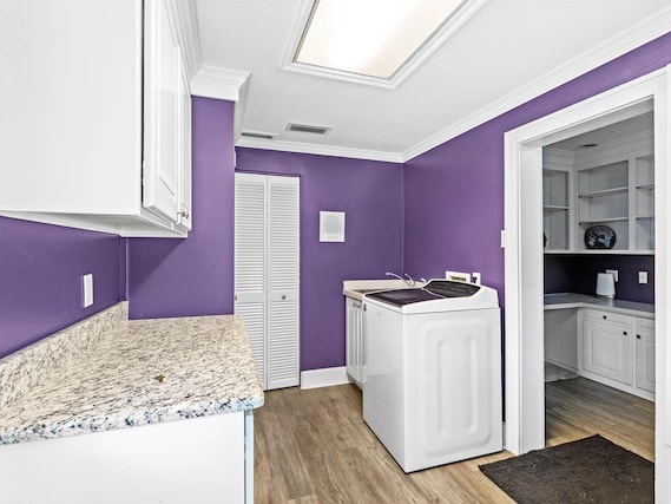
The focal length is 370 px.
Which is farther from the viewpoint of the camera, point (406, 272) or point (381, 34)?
point (406, 272)

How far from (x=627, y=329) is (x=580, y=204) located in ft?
4.50

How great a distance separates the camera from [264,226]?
328 cm

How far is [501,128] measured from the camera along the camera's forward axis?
2.37m

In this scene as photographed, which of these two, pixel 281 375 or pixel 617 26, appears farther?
pixel 281 375

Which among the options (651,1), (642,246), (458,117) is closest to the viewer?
(651,1)

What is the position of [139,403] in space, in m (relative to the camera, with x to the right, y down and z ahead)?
(-0.47, 0.36, 0.89)

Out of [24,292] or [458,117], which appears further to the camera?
[458,117]

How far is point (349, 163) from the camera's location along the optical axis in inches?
140

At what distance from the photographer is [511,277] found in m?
2.25

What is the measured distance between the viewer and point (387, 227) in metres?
3.66

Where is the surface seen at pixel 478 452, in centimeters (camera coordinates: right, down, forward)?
(88, 123, 223)

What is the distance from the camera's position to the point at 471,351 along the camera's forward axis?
7.30 ft

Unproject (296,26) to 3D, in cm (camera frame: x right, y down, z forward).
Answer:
(-17, -98, 161)

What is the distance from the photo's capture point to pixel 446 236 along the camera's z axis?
2956 millimetres

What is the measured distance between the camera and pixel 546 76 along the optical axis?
6.57 ft

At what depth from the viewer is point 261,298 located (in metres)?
3.26

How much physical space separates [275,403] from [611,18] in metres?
3.21

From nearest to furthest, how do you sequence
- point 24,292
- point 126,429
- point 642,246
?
1. point 126,429
2. point 24,292
3. point 642,246

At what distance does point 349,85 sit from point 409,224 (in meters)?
1.69

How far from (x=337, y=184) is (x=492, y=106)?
1541 millimetres

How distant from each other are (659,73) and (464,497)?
217 cm

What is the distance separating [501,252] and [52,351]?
90.8 inches
